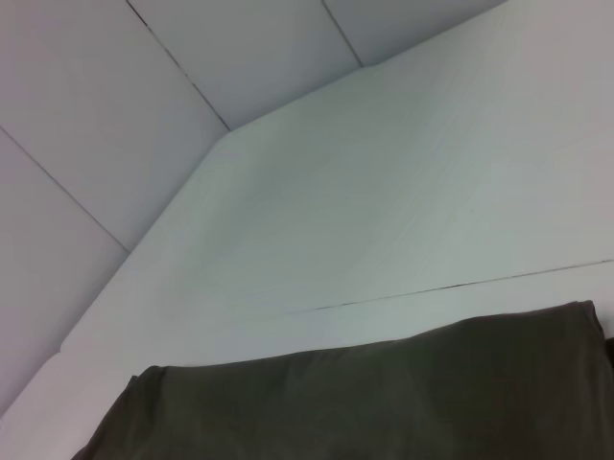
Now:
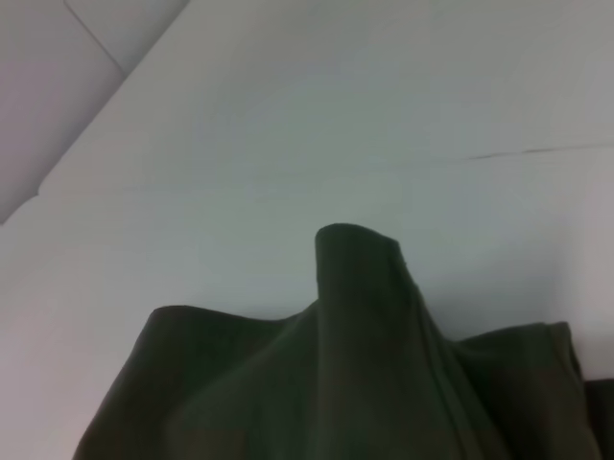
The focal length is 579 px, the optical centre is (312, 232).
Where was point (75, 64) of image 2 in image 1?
[89, 249]
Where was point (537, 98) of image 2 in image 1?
[355, 267]
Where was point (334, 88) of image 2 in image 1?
[256, 261]
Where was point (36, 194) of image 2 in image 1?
[59, 350]
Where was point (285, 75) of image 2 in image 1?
[229, 251]
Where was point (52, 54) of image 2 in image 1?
[71, 244]
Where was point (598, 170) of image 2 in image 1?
[372, 312]
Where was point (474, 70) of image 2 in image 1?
[330, 248]
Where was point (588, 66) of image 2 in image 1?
[383, 246]
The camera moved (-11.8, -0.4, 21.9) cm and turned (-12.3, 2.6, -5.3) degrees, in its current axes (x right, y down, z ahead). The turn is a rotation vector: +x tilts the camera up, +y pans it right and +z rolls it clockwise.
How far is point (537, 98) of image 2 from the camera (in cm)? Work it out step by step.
Match in image 1: (355, 267)
Lens distortion: small
Without the rotation = (355, 267) rotated by (12.3, -2.6, 5.3) degrees = (331, 145)
Parallax in x = 331 - 537 = -206 px
Pixels from centre = 331 - 312 = 19 px
Depth = (focal length · move right - pixels from centre · move ahead) / parallax = (579 · (-11.8) - 19 · 21.9) / (-206) = (-6832.2 - 416.1) / (-206) = -7248.3 / (-206) = 35.2 cm
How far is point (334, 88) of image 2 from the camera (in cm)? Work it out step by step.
Match in image 1: (256, 261)
Lens distortion: small
Without the rotation = (256, 261) rotated by (12.3, -2.6, 5.3) degrees = (232, 129)
Parallax in x = 232 - 334 = -102 px
Pixels from centre = 232 - 312 = -80 px
Depth = (focal length · move right - pixels from centre · move ahead) / parallax = (579 · (-11.8) - (-80) · 21.9) / (-102) = (-6832.2 - (-1752)) / (-102) = -5080.2 / (-102) = 49.8 cm
